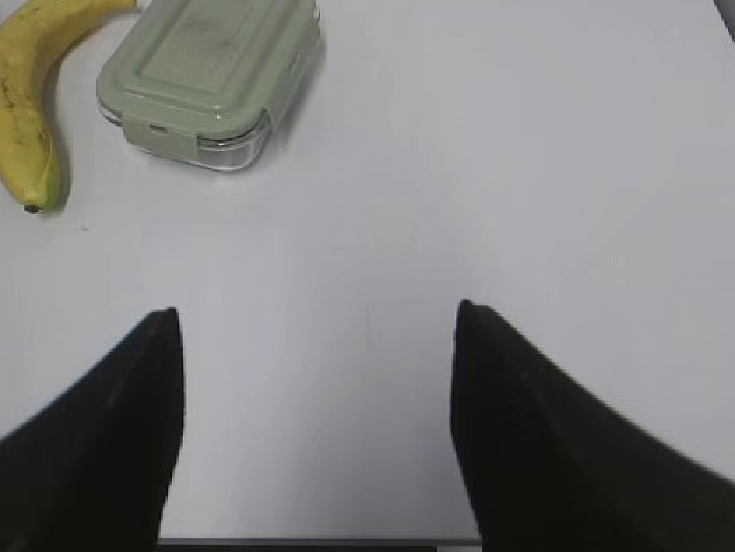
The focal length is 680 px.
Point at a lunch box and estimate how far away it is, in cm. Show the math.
Location: (211, 62)
Edges: (144, 11), (287, 114)
Apparent span = √((287 − 144)² + (114 − 11)²) = 176 px
Actual span ≈ 11.4 cm
Depth = focal length × actual span ÷ apparent span = 680 × 11.4 ÷ 176 = 44.0 cm
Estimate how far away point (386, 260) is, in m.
0.389
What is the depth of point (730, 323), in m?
0.363
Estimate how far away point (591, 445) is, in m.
0.077
